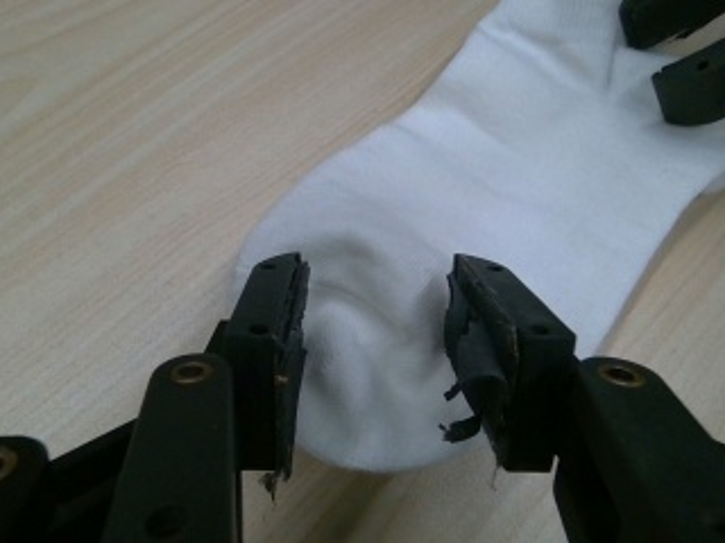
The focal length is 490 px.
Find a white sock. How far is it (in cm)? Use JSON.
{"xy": [531, 173], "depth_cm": 14.0}
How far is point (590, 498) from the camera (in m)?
0.064
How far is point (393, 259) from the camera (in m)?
0.106
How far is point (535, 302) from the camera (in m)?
0.081
